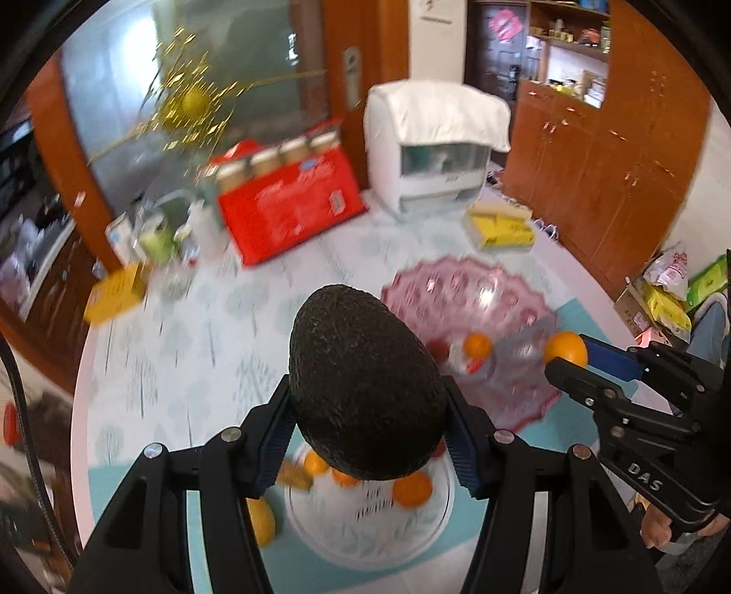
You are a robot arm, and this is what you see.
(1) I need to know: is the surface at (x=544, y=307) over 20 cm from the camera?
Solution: Yep.
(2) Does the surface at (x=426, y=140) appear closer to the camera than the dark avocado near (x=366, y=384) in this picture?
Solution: Nope.
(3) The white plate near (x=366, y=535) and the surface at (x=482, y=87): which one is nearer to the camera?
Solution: The white plate near (x=366, y=535).
